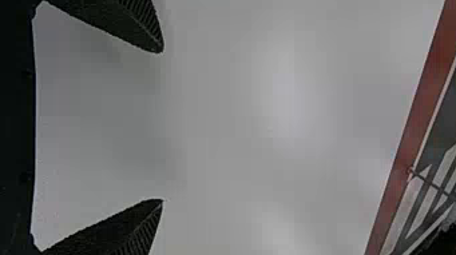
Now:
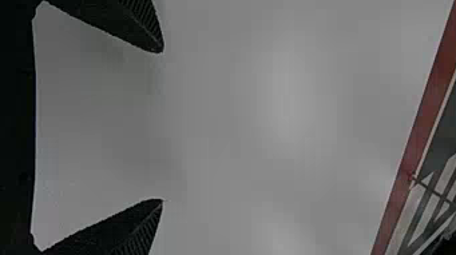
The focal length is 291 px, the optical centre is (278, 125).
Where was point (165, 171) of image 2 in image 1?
[144, 164]
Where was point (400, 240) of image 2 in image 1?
[398, 233]
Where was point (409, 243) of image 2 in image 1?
[407, 235]
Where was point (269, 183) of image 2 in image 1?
[258, 176]
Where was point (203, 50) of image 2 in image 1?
[180, 35]
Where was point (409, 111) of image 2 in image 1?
[404, 102]
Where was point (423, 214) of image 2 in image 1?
[421, 206]
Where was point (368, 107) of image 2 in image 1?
[361, 97]
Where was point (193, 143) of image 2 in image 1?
[174, 134]
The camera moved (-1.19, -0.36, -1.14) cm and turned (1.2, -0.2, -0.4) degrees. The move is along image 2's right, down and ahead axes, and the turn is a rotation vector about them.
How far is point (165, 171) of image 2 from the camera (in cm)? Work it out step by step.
In image 1: (144, 164)
Lens distortion: small
With the camera's turn undone = (144, 164) rotated by (-1.2, 0.2, 0.4) degrees = (145, 169)
Disparity in x = 145 - 165 = -20 px
Pixels from centre = 145 - 278 = -133 px
Depth = (focal length * move right - pixels from centre * move ahead) / disparity = (291 * (-1.19) - (-133) * (-1.14)) / (-20) = (-346.29 - 151.62) / (-20) = -497.91 / (-20) = 24.9 cm
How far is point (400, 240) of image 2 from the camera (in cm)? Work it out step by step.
In image 1: (398, 233)
Lens distortion: small
With the camera's turn undone = (398, 233) rotated by (-1.2, 0.2, 0.4) degrees = (399, 241)
Disparity in x = 399 - 400 = -1 px, too small to triangulate
Depth ~ 465.5 cm
